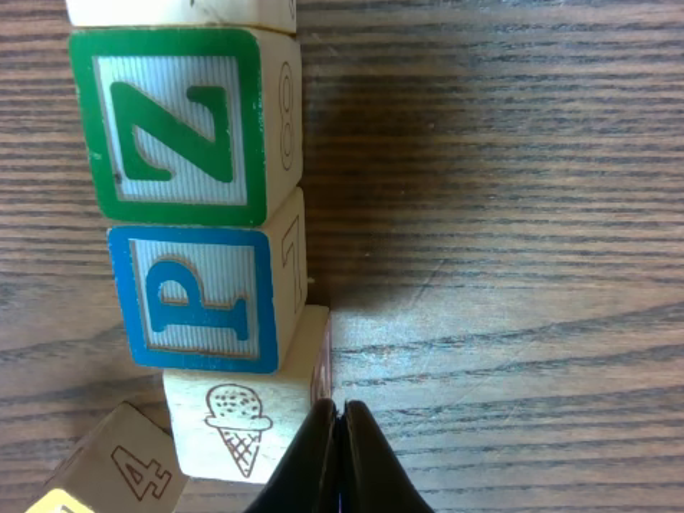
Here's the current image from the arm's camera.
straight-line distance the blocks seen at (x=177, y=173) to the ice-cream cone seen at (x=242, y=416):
52 millimetres.
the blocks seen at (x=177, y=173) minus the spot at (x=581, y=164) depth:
-21 millimetres.
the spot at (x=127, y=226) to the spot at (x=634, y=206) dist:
102 millimetres.
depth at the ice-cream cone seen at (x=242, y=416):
98 millimetres.
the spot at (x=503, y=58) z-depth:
91 millimetres.
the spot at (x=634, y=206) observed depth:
99 millimetres.
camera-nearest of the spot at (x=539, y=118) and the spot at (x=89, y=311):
The spot at (x=539, y=118).
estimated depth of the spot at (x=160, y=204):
78 millimetres.
